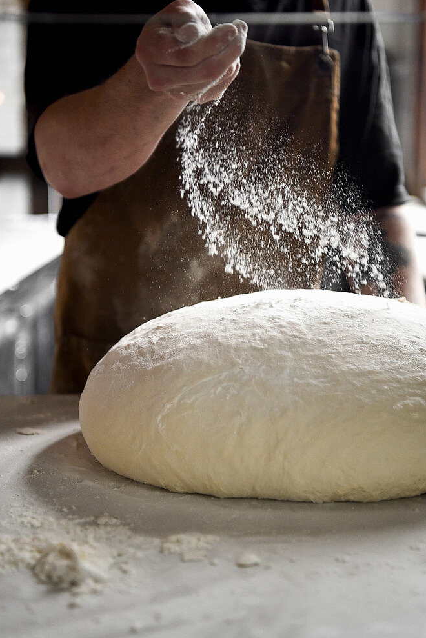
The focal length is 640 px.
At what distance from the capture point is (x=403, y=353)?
0.77m

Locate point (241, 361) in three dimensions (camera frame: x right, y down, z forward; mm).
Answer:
(34, 51, 766)

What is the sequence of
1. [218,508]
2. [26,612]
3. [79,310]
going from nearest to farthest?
[26,612], [218,508], [79,310]

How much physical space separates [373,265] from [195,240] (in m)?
0.29

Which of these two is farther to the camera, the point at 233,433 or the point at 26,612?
the point at 233,433

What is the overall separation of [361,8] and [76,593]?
37.4 inches

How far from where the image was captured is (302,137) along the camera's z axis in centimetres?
99

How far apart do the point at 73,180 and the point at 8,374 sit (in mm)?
579

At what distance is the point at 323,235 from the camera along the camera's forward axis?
100cm

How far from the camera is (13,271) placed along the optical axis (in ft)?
4.62

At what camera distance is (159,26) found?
34.0 inches

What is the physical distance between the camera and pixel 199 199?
1.00m

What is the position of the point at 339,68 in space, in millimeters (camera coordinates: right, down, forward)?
(206, -410, 1032)

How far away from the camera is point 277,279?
3.43 ft

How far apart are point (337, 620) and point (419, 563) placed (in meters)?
0.12

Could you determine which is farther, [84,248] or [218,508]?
[84,248]

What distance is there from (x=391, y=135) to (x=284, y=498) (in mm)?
637

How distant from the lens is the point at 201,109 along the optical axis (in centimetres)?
94

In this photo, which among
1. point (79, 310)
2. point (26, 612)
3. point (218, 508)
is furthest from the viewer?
point (79, 310)

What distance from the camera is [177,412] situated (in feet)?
2.50

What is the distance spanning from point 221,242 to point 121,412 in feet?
1.11

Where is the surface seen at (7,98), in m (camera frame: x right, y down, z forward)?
(-0.36, -0.39, 1.13)

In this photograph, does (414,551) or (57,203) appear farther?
(57,203)
